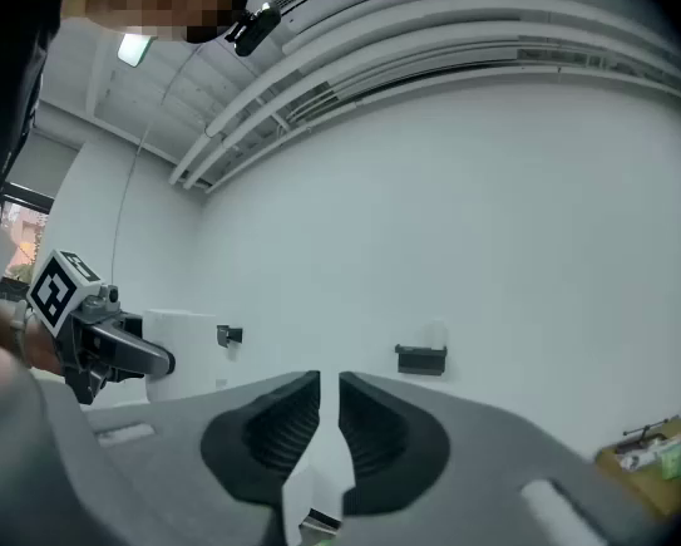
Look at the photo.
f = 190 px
is the spot at pixel x=355, y=162 nearer to camera compared to the spot at pixel x=428, y=293
nope

Work out how far the spot at pixel x=178, y=276 is from the camera's viewpoint. I need it in centimeters. Roughly is fine. Reply in plain English.
From where the picture was taken, the spot at pixel x=178, y=276 is about 162 cm away.

camera to the spot at pixel x=364, y=119 distance pls
I need it in centimeters. Roughly is fine. Reply in plain English.
Looking through the camera, the spot at pixel x=364, y=119 is about 114 cm away.

the depth at the spot at pixel x=358, y=182, in centimeters? Roughly is fine. Reply in plain English.
The spot at pixel x=358, y=182 sits 101 cm from the camera.

Which sits closer to the camera, the spot at pixel x=190, y=226 or the spot at pixel x=415, y=225, in this frame? Reply in plain English.
Of the spot at pixel x=190, y=226 and the spot at pixel x=415, y=225, the one in front from the camera's view is the spot at pixel x=415, y=225.

